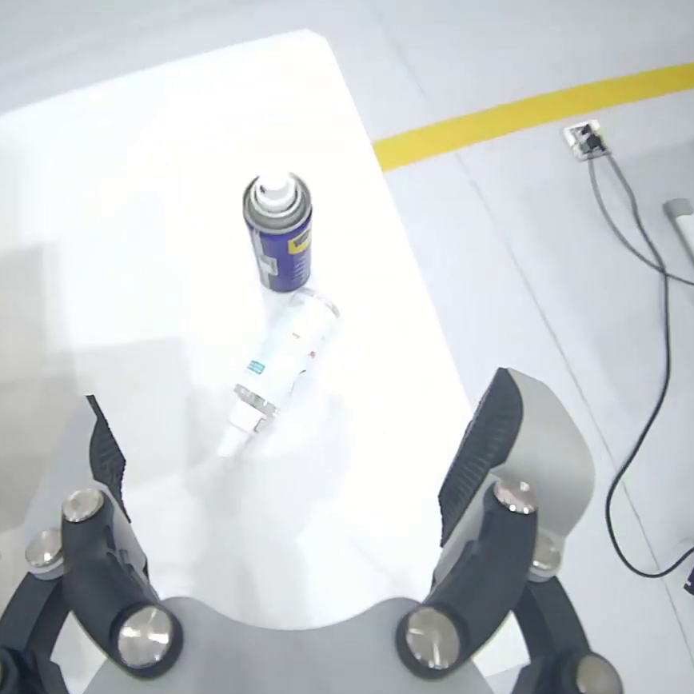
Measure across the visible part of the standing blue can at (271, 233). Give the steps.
True span ≈ 4.0 cm
Endpoints: (249, 233), (311, 233)
Span in pixels = 311 − 249 = 62 px
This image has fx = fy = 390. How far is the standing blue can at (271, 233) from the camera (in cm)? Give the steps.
Depth = focal length × true span / span in pixels = 390 × 4.0 / 62 = 25.2 cm
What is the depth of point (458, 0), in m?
1.188
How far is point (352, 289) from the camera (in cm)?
32.6
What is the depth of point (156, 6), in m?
1.176
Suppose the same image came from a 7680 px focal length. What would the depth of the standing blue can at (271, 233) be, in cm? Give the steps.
Depth = focal length × true span / span in pixels = 7680 × 4.0 / 62 = 495.5 cm
